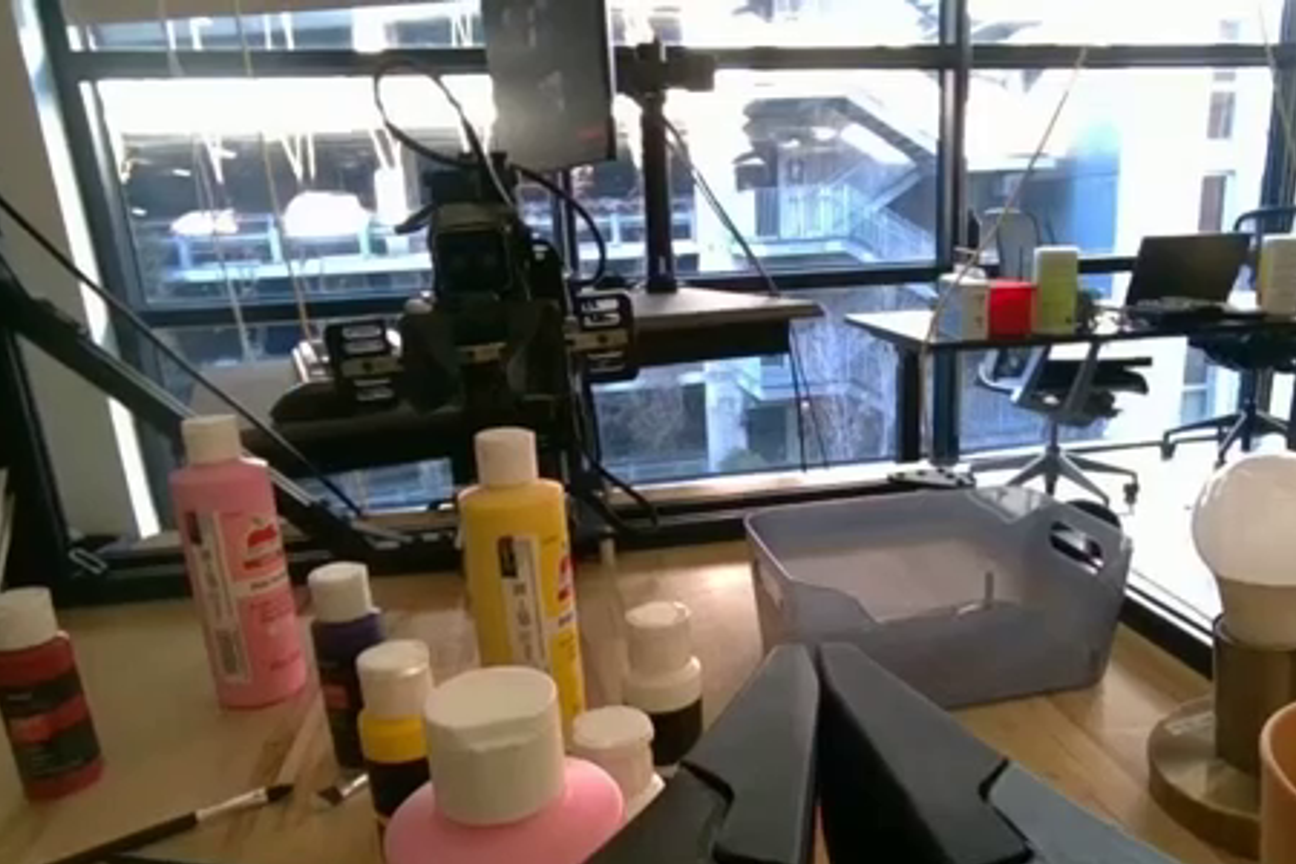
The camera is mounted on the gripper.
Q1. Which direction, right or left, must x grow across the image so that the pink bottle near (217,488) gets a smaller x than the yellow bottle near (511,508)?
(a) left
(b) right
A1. b

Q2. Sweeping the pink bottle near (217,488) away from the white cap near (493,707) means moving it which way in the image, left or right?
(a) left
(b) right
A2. a

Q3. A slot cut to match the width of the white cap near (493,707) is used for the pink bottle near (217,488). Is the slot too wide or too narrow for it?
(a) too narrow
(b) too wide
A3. a

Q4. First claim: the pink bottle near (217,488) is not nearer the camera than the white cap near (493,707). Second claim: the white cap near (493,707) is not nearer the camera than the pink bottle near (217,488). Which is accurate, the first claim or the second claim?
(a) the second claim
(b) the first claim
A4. b

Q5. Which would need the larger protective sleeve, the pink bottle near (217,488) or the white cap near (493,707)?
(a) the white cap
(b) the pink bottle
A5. b

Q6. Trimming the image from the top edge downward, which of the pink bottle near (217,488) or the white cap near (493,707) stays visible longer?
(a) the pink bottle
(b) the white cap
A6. b

